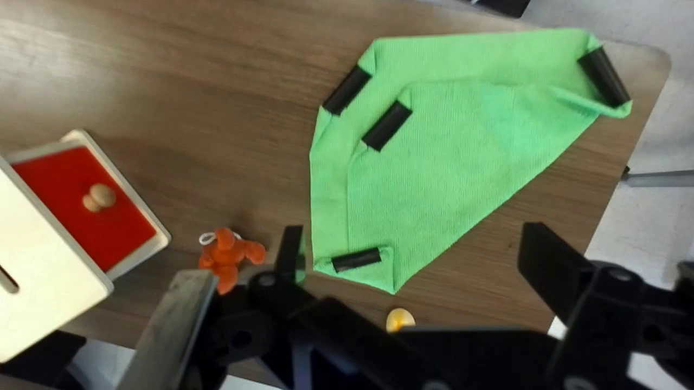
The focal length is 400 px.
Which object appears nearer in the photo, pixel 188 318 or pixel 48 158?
pixel 188 318

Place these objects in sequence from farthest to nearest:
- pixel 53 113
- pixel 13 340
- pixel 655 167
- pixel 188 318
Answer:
pixel 655 167 → pixel 53 113 → pixel 13 340 → pixel 188 318

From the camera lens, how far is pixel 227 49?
37.1 centimetres

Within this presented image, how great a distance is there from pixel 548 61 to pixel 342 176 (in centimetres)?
21.0

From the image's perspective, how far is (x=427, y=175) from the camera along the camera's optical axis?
38.1 cm

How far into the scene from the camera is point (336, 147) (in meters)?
0.384

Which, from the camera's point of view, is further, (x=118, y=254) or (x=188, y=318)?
(x=118, y=254)

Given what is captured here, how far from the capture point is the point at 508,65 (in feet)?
1.152

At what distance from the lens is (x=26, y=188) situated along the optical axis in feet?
1.040

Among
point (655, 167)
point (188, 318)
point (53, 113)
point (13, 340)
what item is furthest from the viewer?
point (655, 167)

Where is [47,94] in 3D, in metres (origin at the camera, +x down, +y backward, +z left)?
(-0.105, -0.410, 0.311)

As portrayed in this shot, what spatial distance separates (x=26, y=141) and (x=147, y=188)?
0.460 feet

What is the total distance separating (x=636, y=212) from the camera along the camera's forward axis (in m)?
1.064

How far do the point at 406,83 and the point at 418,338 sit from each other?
30.8cm

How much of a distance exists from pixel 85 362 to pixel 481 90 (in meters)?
1.695

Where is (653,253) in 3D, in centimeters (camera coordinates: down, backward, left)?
(15.5, -109.4, -83.5)

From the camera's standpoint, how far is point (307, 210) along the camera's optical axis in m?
0.411

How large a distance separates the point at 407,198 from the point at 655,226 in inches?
40.33

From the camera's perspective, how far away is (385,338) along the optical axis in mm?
85

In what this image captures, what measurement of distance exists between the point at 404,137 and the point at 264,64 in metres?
0.147

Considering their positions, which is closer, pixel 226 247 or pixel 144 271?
pixel 226 247

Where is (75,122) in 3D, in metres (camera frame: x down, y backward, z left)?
(-0.078, -0.415, 0.286)

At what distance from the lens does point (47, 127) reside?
0.421 meters
